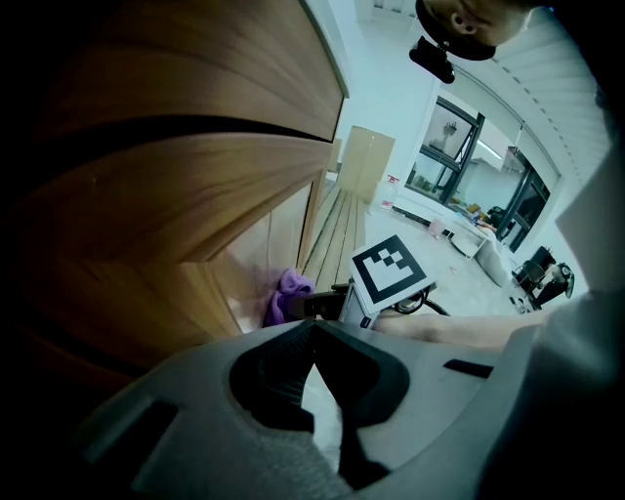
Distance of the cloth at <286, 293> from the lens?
20.8 centimeters
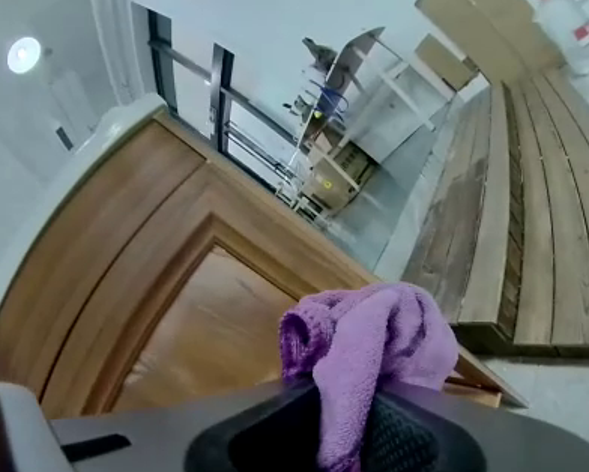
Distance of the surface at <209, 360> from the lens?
16.0 centimeters
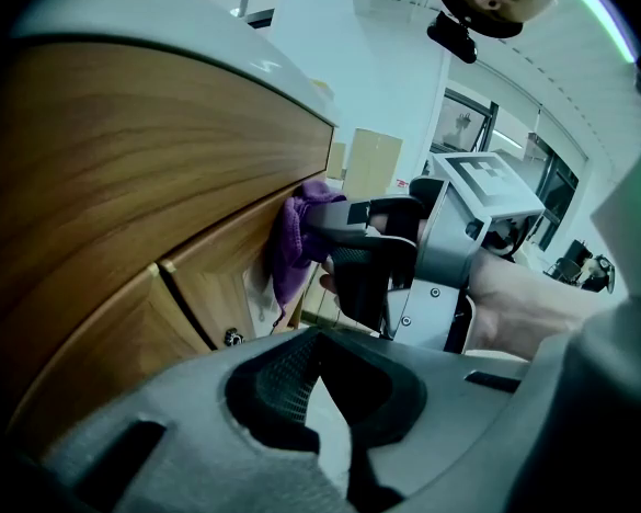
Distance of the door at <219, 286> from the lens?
9.6 centimeters
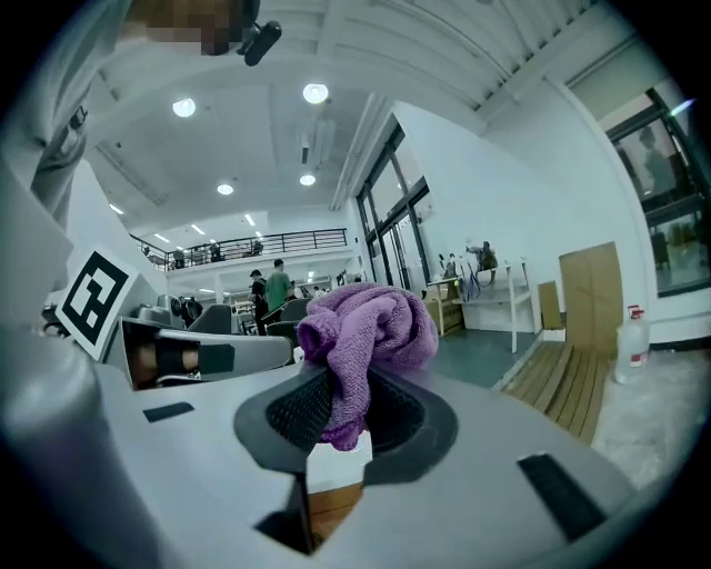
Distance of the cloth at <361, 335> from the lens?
8.5 centimeters
